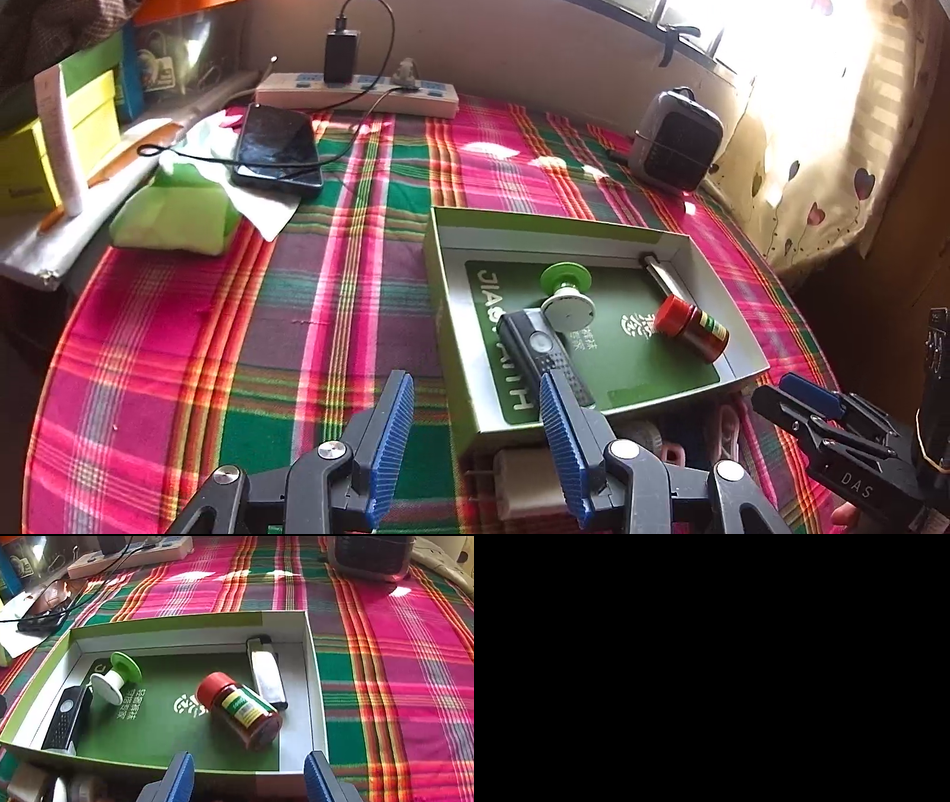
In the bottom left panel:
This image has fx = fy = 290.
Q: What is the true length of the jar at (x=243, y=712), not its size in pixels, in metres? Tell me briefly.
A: About 0.063 m.
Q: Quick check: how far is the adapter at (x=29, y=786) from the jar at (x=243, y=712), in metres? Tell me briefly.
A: Approximately 0.167 m.
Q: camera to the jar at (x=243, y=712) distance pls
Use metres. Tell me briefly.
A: It's about 0.170 m away.
